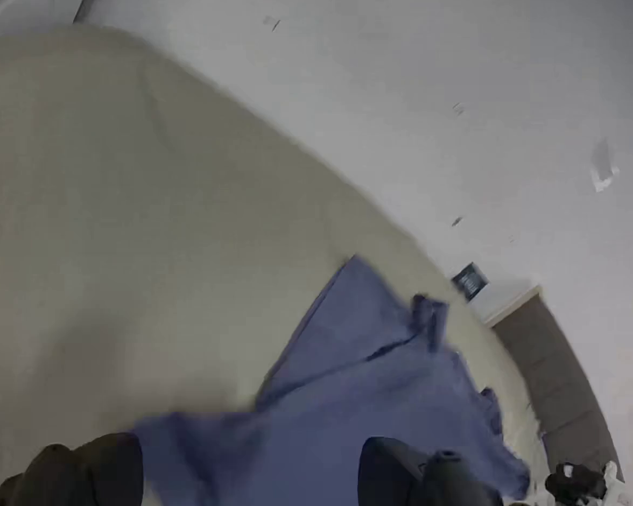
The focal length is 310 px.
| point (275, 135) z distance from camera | 32.6 in |
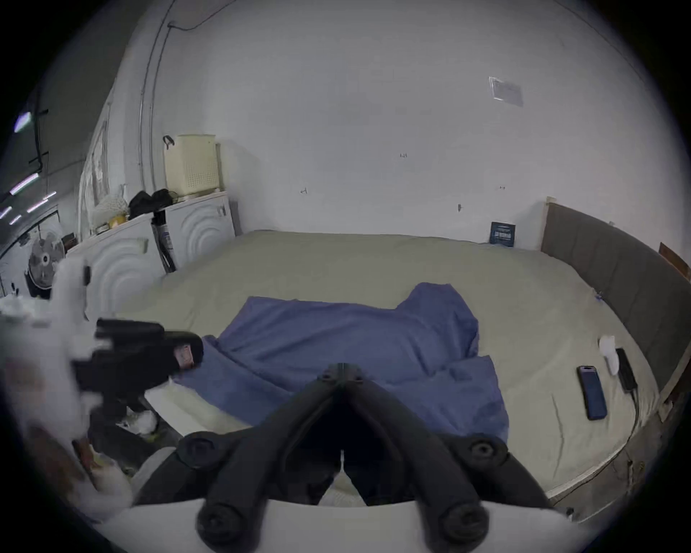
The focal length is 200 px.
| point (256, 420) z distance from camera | 10.1 in |
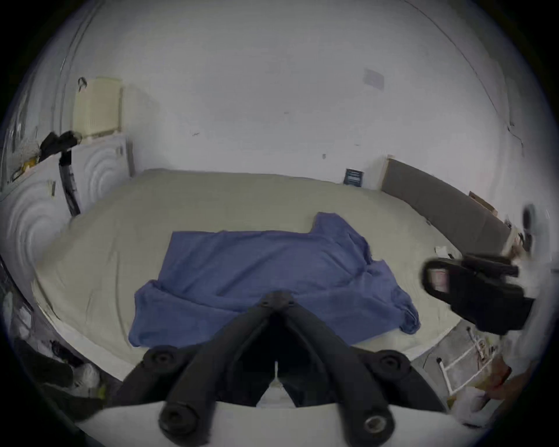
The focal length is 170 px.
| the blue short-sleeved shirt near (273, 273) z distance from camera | 14.7 in |
